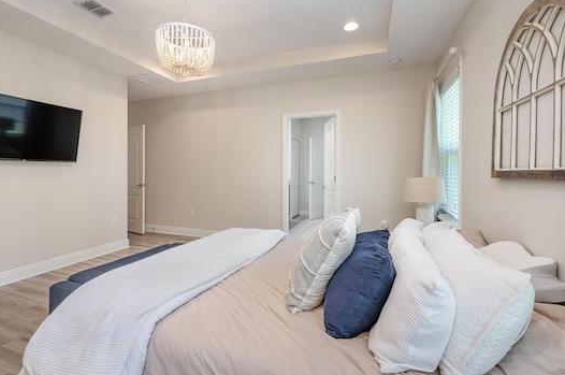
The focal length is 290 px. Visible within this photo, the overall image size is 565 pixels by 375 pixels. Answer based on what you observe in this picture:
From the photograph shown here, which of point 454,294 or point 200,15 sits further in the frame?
point 200,15

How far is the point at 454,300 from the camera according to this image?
3.27 ft

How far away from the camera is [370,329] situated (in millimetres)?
1204

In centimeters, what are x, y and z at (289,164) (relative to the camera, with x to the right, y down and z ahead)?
(9, -36, 456)

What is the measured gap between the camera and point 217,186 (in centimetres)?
493

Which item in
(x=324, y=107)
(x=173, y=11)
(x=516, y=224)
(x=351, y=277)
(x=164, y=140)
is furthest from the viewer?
(x=164, y=140)

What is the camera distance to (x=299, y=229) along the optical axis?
5.99m

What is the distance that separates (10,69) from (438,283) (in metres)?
3.99

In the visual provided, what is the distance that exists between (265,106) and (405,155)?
2144 millimetres

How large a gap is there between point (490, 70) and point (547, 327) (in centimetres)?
161

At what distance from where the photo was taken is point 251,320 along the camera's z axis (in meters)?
1.27

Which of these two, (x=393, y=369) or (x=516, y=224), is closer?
(x=393, y=369)

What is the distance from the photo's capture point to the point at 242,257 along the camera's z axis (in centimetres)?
198

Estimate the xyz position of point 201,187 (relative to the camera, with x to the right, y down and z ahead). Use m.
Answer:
(-1.44, -0.01, 5.02)

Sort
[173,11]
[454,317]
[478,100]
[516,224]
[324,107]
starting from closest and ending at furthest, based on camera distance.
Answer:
1. [454,317]
2. [516,224]
3. [478,100]
4. [173,11]
5. [324,107]

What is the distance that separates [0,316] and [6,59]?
2.42 meters

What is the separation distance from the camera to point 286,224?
4.63 meters

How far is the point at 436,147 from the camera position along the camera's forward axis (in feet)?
10.9

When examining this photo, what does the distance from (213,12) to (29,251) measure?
318 cm

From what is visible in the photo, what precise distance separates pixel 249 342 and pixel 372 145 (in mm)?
3496

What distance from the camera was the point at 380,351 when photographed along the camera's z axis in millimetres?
1035

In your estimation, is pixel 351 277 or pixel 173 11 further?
pixel 173 11

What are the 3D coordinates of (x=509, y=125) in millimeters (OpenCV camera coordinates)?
(1207, -339, 1655)
